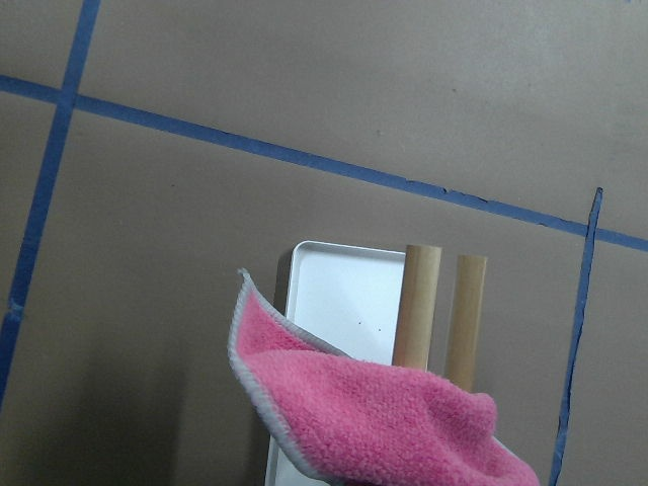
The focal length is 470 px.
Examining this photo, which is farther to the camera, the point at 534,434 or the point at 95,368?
the point at 534,434

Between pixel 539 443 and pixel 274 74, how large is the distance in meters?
0.35

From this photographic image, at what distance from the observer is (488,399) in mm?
209

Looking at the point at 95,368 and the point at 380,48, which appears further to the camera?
the point at 380,48

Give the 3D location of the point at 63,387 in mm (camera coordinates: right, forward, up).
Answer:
(-161, 290, -87)

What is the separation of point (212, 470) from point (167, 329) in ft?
0.32

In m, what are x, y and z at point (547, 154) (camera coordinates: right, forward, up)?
(0.180, 0.380, 0.074)

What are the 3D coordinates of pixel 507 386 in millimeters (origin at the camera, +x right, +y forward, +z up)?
(142, 365, -109)

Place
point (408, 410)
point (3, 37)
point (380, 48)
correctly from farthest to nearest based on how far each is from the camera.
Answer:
point (380, 48)
point (3, 37)
point (408, 410)

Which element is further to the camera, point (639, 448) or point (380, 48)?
point (639, 448)

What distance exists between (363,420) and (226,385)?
0.16 m

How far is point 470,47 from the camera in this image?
36.7 cm

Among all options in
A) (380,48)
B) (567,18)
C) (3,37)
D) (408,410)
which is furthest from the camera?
(567,18)

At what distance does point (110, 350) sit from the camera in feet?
0.97

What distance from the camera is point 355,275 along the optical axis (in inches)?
13.27

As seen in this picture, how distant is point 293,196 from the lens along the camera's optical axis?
0.33m

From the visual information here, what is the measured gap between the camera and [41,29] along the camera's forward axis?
0.29 m

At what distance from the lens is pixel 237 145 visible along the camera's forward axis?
32.1 cm

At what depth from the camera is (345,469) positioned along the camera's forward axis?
168mm

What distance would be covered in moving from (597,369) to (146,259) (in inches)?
14.23

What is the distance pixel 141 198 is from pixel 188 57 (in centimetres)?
10.1

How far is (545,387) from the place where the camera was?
37.4 centimetres

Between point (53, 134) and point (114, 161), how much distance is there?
0.04m
